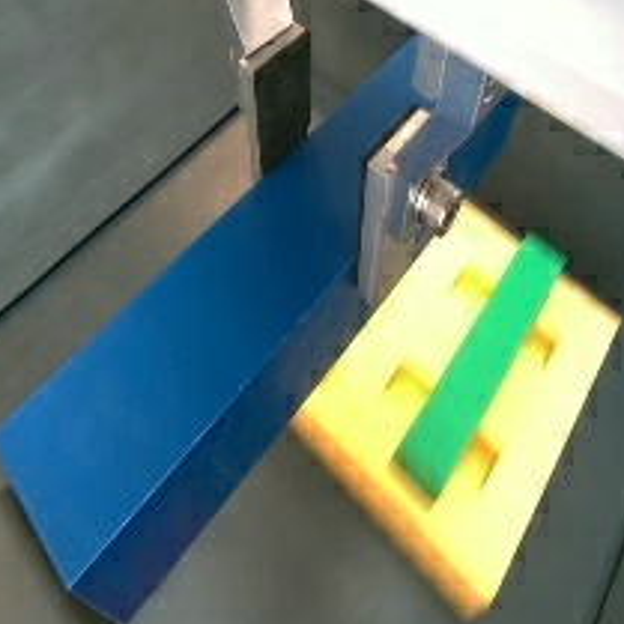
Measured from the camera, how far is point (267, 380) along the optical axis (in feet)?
0.390

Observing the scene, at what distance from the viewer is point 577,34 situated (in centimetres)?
5.2

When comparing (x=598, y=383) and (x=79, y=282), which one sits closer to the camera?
(x=598, y=383)

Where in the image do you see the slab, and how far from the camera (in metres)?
(541, 434), 0.368 metres

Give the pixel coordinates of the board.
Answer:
(497,464)

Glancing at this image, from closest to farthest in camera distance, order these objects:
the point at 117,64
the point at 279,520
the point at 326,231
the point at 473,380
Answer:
the point at 326,231 < the point at 473,380 < the point at 279,520 < the point at 117,64

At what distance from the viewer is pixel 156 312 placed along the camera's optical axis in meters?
0.120

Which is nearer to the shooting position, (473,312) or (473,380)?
(473,380)

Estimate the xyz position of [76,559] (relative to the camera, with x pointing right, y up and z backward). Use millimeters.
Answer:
(-47, -37, -91)

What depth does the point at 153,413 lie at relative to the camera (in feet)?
0.349

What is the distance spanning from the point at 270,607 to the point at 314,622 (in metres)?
0.036

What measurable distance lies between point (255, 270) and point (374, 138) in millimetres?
55

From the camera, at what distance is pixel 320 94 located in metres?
0.607

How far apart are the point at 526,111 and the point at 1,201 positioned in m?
0.525

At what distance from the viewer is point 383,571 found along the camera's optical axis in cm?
37.3

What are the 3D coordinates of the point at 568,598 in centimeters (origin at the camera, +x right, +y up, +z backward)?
(20.5, -17.2, -37.0)

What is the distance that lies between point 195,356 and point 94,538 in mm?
37

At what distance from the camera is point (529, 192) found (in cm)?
49.1

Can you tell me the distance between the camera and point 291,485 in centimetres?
40.0
